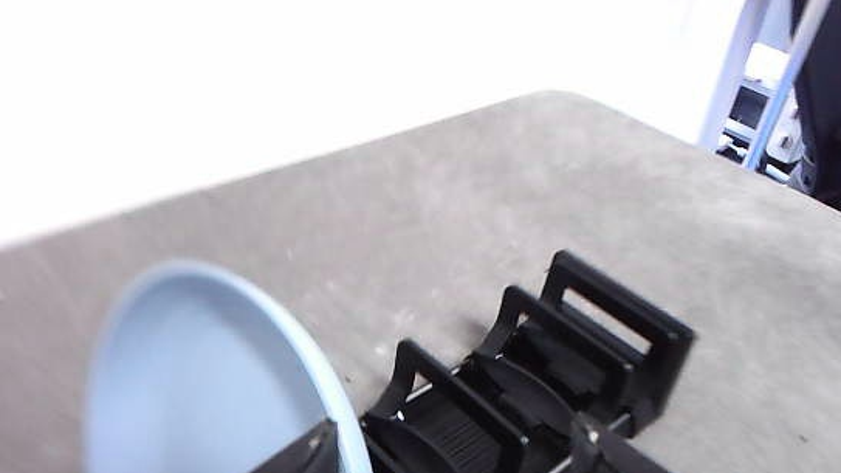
- L/R offset from the jaws to the blue plate at <197, 391>: 12 centimetres left.
- the blue plate at <197, 391> ahead of fingertips along the tool axis: 17 centimetres.
